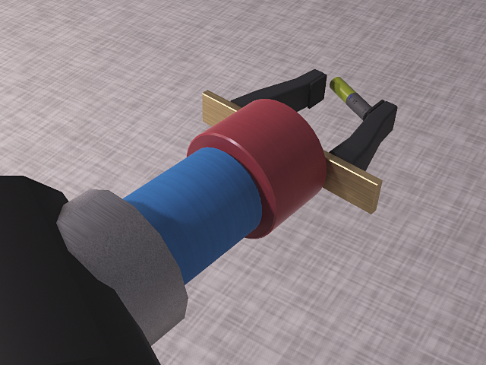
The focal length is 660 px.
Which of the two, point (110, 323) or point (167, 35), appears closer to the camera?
point (110, 323)

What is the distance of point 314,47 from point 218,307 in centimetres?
53.4

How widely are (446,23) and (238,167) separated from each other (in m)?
0.878

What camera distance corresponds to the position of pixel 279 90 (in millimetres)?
433

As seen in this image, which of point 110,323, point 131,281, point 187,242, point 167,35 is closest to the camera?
point 110,323

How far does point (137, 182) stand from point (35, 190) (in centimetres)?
54.4

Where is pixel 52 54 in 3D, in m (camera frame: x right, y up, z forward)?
(-0.317, 0.212, 1.091)

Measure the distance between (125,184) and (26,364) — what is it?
0.631m

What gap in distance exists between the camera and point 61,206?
0.313 meters

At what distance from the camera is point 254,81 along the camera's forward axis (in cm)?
100.7

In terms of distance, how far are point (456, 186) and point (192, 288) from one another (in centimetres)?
35.5

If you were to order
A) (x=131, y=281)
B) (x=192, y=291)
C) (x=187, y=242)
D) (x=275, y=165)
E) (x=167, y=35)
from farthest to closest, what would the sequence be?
(x=167, y=35) > (x=192, y=291) > (x=275, y=165) > (x=187, y=242) > (x=131, y=281)

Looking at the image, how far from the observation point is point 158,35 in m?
1.122

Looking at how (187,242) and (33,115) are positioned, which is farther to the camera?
(33,115)

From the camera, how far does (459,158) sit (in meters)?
0.857

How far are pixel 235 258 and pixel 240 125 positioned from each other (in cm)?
40.3

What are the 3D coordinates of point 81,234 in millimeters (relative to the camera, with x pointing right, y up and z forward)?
(-71, -23, 288)

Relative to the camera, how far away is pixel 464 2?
3.813 ft

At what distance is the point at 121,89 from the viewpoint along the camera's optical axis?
1.007m

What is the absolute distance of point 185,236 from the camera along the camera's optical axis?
321 mm

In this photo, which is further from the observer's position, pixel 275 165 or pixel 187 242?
pixel 275 165

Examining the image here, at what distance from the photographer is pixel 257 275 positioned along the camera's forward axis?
728 mm

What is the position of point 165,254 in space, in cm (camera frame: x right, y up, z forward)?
(-3.5, -3.3, 29.9)
